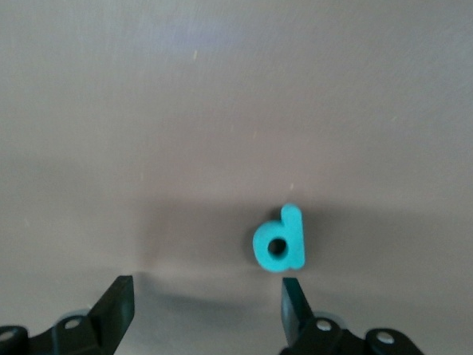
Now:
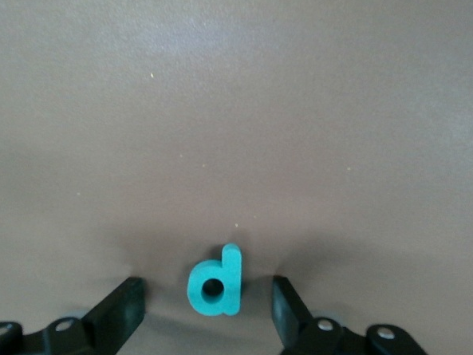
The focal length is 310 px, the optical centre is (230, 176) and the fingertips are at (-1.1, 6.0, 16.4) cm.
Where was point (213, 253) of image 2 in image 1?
[272, 215]
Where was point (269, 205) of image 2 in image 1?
[321, 163]
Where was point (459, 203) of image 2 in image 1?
out of view
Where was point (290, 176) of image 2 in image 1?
[339, 132]
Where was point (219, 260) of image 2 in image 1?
[280, 220]
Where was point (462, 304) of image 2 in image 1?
out of view
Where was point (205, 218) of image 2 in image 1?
[261, 183]
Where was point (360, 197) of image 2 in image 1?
[407, 145]
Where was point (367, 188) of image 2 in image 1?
[413, 135]
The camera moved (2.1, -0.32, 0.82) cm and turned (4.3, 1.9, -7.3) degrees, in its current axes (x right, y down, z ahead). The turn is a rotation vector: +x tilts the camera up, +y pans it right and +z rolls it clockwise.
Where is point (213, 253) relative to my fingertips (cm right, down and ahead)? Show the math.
In image 1: (272, 215)
Lens distortion: small
Without the rotation = (272, 215) rotated by (-4.3, -1.9, 7.3) degrees = (255, 243)
Shift in x = 255 - 213 = 42 px
Pixels from centre = 255 - 230 = 25 px
Depth = (focal length * move right - pixels from centre * move ahead) / shift = (310 * 2.1 - 25 * 0.82) / 42 = (651 - 20.5) / 42 = 630.5 / 42 = 15.0 cm
Right of the camera = (x - centre x) * depth / focal length = (213 - 230) * 15.0 / 310 = -0.8 cm
Down from the camera = (y - centre y) * depth / focal length = (253 - 176) * 15.0 / 310 = 3.7 cm
Offset = (right, down, depth) - fingertips = (-0.8, 3.7, 15.0) - (-1.1, 6.0, 16.4) = (0.3, -2.3, -1.4) cm
Between the fingers? no
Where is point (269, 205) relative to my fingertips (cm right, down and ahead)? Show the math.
In image 1: (321, 163)
Lens distortion: small
Without the rotation = (321, 163) rotated by (-4.3, -1.9, 7.3) degrees = (309, 197)
Shift in x = 309 - 269 = 40 px
Pixels from centre = 309 - 230 = 79 px
Depth = (focal length * move right - pixels from centre * move ahead) / shift = (310 * 2.1 - 79 * 0.82) / 40 = (651 - 64.78) / 40 = 586.22 / 40 = 14.7 cm
Right of the camera = (x - centre x) * depth / focal length = (269 - 230) * 14.7 / 310 = 1.8 cm
Down from the camera = (y - centre y) * depth / focal length = (205 - 176) * 14.7 / 310 = 1.4 cm
Offset = (right, down, depth) - fingertips = (1.8, 1.4, 14.7) - (-1.1, 6.0, 16.4) = (2.9, -4.6, -1.7) cm
Between the fingers? no
